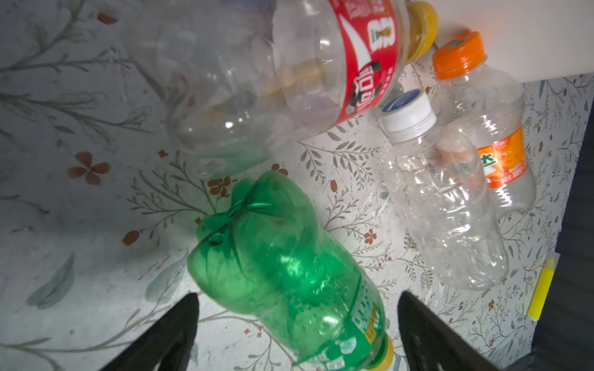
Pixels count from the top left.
So how far away from us is the orange-label bottle located at 488,134 in this picture (cm)? Roughly is fine. Just the number.
Answer:
16
